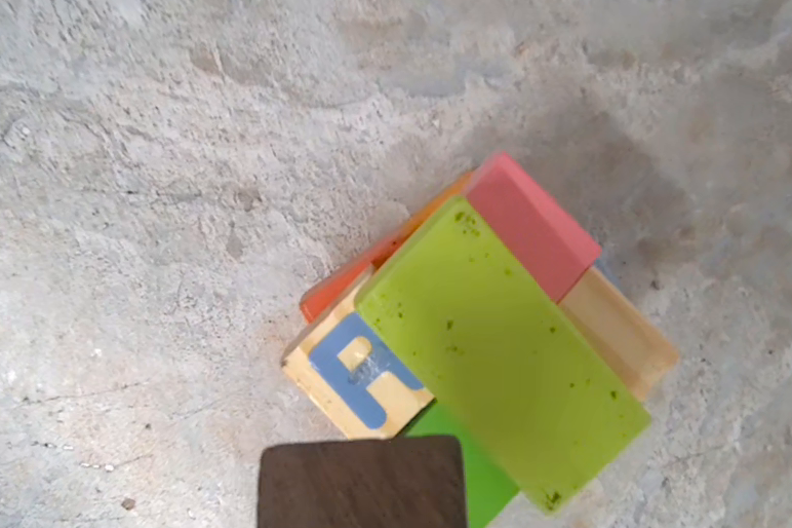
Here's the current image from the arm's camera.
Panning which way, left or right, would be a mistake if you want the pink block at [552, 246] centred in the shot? left
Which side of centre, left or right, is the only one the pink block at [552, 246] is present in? right
